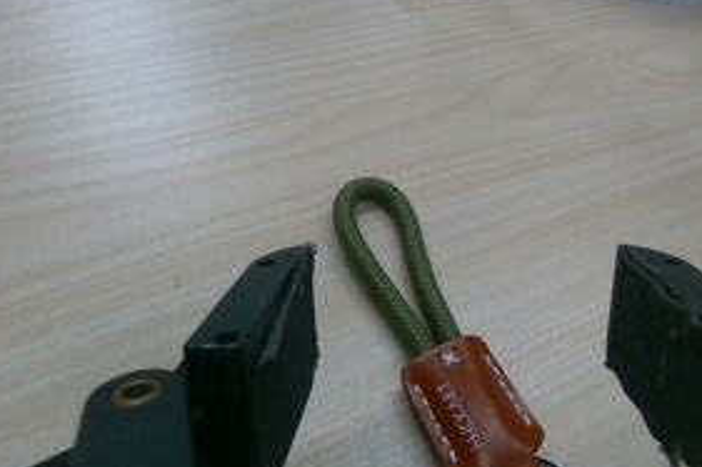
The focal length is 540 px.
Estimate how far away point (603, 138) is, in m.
0.22
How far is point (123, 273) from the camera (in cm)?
14.8
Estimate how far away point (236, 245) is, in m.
0.16
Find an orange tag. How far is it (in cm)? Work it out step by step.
Location: (480, 425)
Edge pixels: (434, 445), (522, 398)
Apparent size = sqrt((522 - 434)^2 + (445 - 398)^2) = 100 px
Real size: about 2.4 cm
Distance = focal length * real size / apparent size = 540 * 2.4 / 100 = 13.0 cm
